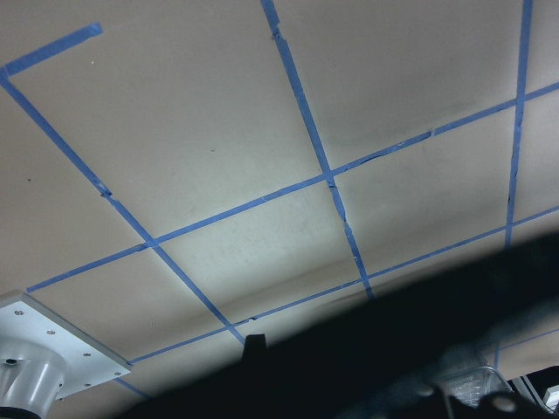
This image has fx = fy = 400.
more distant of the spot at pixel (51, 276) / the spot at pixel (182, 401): The spot at pixel (182, 401).
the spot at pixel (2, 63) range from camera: 344 mm.
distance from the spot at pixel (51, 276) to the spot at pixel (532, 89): 630 mm.
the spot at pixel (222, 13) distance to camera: 350 mm.
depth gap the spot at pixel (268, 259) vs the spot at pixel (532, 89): 120 mm.
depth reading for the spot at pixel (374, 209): 551 mm.
